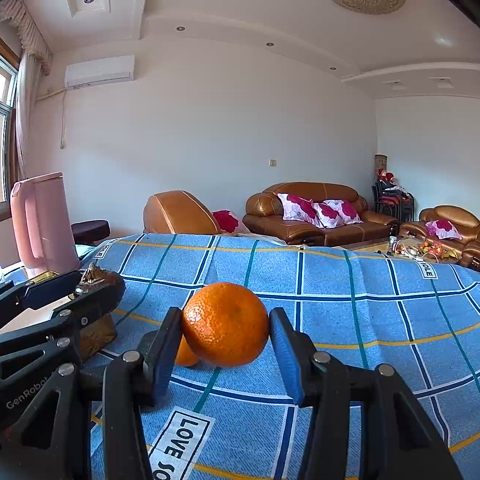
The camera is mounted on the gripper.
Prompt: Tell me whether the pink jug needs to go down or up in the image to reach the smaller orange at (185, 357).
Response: down

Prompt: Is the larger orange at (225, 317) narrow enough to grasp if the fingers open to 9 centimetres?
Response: yes

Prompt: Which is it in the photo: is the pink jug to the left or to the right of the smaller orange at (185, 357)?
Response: left

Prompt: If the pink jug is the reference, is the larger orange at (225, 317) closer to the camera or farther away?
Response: closer

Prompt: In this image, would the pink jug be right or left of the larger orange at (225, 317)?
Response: left

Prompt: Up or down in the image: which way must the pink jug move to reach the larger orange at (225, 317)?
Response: down

